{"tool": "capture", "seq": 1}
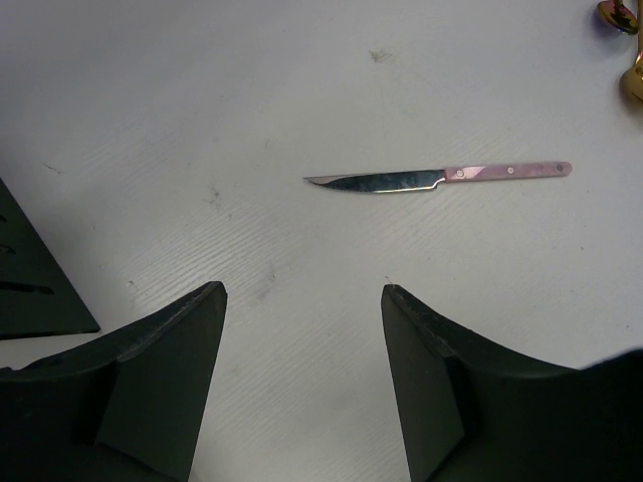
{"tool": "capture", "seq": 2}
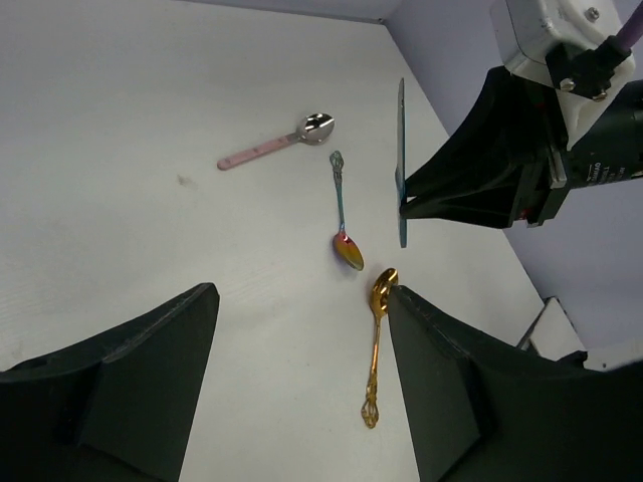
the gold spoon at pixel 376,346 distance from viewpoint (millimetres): 504
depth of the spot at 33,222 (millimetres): 334
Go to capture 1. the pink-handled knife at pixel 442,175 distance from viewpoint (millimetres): 337
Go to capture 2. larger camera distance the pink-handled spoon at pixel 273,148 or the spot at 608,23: pink-handled spoon at pixel 273,148
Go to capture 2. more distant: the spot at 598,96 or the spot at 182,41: spot at 182,41
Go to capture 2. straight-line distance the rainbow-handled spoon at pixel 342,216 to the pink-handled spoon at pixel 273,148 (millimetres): 132
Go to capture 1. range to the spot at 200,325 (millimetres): 121
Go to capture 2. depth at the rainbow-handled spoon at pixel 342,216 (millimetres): 555
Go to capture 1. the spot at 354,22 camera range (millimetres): 359
